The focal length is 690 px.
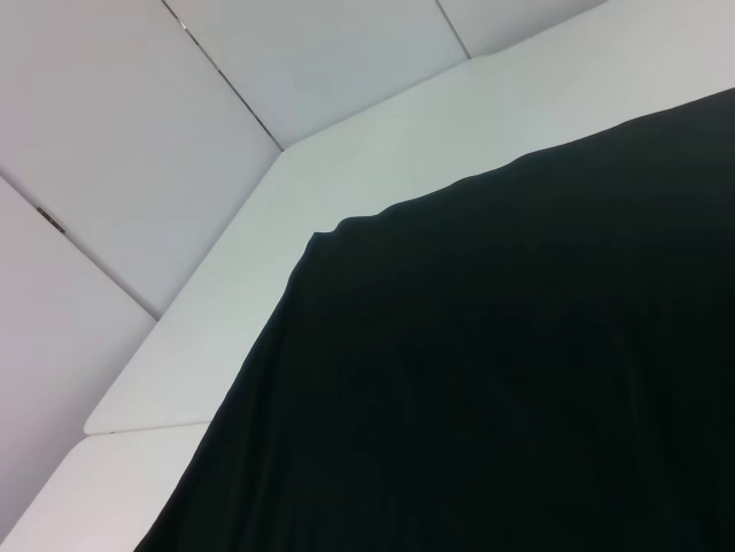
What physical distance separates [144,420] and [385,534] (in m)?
0.433

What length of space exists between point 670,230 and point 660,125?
13.8cm

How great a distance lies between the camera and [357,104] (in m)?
1.104

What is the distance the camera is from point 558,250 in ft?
1.703

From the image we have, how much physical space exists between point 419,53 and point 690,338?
2.315ft

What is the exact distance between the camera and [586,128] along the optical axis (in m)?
0.639

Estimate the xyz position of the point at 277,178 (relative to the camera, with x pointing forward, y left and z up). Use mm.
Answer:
(1138, 160, 161)

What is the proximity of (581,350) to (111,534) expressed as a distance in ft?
1.502

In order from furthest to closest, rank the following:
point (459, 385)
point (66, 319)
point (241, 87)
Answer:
point (241, 87)
point (66, 319)
point (459, 385)

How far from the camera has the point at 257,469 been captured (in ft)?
1.793

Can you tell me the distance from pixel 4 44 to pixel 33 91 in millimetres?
65

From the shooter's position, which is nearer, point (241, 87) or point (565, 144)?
point (565, 144)

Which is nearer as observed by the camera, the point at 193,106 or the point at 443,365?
the point at 443,365

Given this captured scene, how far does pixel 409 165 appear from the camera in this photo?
0.835 m

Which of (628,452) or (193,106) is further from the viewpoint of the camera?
(193,106)

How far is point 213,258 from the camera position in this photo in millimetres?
1048

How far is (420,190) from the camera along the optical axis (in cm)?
76.3

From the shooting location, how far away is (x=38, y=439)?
843 millimetres

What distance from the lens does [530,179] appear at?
2.043 feet

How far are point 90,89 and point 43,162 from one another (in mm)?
136

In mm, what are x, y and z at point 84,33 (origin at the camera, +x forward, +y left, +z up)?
(977, 404, 338)

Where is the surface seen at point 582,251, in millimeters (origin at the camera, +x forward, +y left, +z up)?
(501, -149, 19)

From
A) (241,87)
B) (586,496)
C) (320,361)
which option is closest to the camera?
(586,496)
